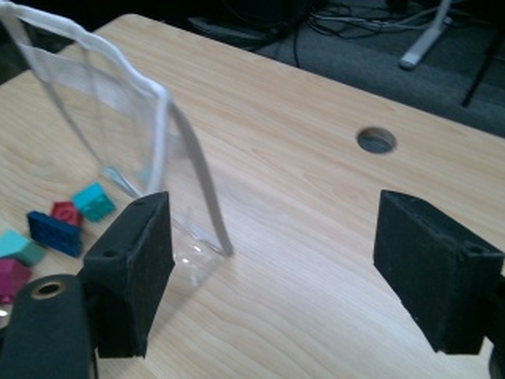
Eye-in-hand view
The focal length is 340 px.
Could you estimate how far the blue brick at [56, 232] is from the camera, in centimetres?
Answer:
That's 34.5 cm.
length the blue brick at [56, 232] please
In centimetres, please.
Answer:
Somewhere around 6.0 cm.
